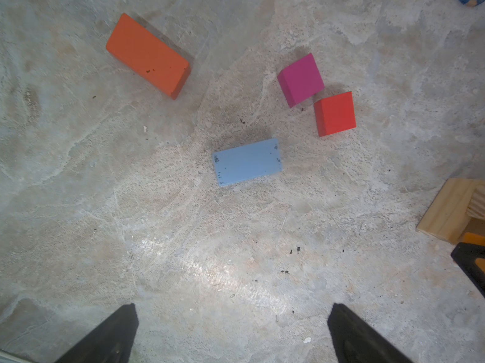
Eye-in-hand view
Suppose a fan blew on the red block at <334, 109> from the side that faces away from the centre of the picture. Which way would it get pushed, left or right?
Left
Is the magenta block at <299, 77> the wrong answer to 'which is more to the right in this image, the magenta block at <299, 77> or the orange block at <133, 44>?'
No
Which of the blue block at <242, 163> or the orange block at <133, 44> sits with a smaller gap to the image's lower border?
The blue block
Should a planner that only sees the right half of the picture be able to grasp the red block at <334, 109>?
Yes
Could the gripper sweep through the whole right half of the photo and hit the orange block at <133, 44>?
No
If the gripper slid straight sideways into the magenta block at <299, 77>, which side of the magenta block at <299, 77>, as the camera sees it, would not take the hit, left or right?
Right
